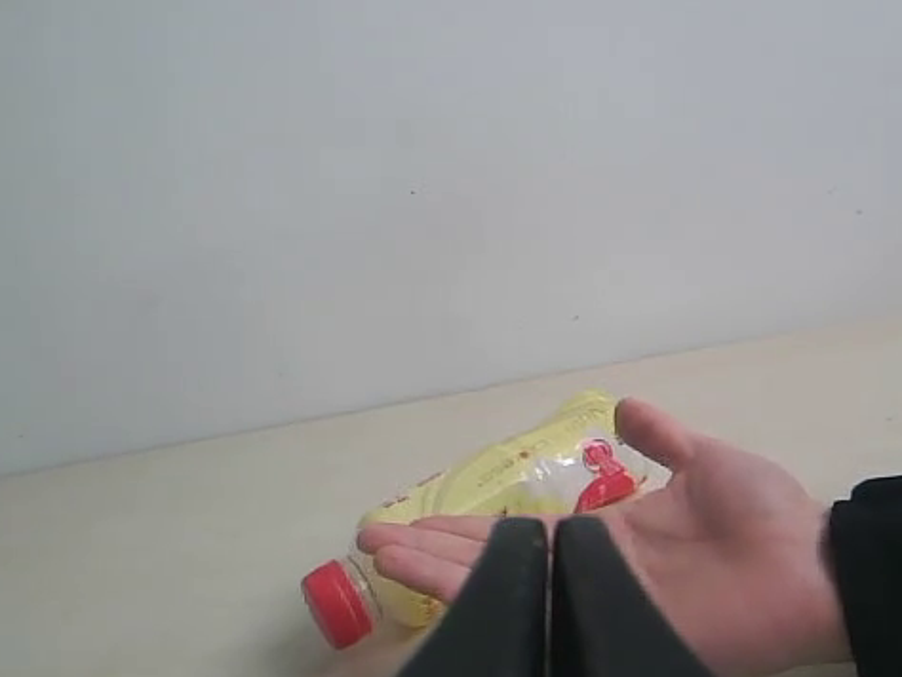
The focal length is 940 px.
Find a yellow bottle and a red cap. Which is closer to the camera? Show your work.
Yellow bottle: at (568, 466), depth ≈ 47.9 cm
Red cap: at (333, 599), depth ≈ 43.2 cm
Depths: 43.2 < 47.9
Closer: red cap
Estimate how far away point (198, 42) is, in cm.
62.1
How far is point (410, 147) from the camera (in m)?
0.64
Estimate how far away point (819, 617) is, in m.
0.28
